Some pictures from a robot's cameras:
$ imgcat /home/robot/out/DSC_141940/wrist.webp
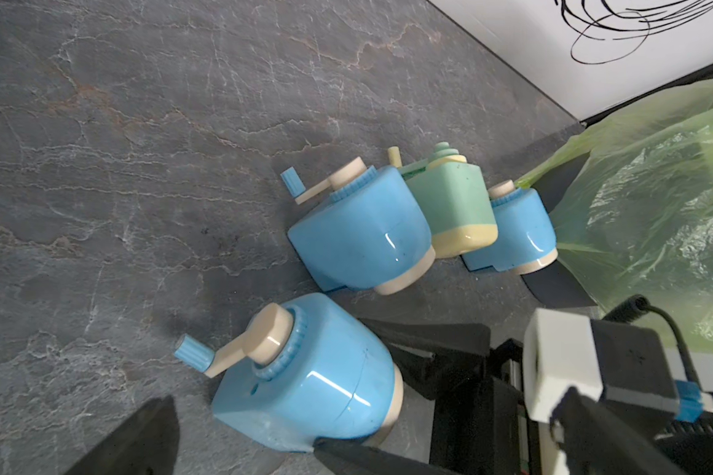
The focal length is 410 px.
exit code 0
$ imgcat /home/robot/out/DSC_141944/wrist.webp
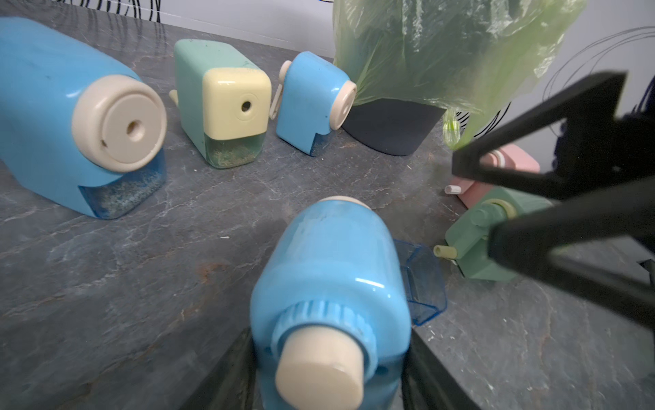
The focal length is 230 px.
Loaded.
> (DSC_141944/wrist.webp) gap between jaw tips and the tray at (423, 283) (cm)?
14.3 cm.
